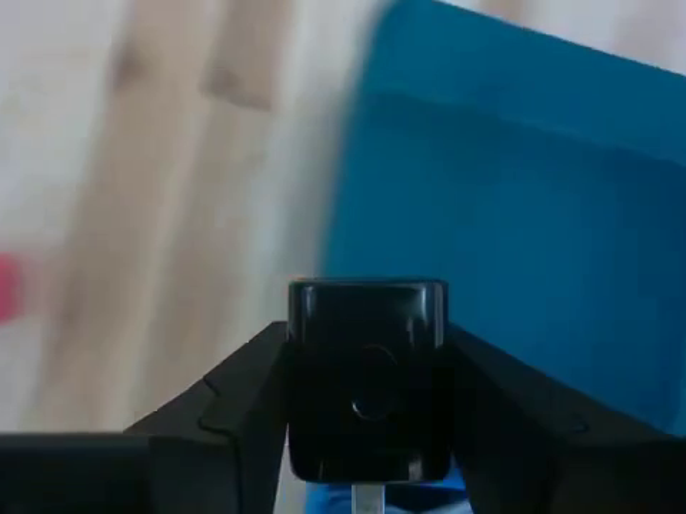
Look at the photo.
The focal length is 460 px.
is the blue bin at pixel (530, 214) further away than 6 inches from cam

Yes

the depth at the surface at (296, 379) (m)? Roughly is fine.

0.09 meters

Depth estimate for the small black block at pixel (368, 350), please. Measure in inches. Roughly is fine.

3 inches

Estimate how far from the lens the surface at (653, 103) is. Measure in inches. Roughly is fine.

9 inches

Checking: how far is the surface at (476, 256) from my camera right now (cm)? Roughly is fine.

26 centimeters

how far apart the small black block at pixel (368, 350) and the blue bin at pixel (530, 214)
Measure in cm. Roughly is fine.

22 centimeters

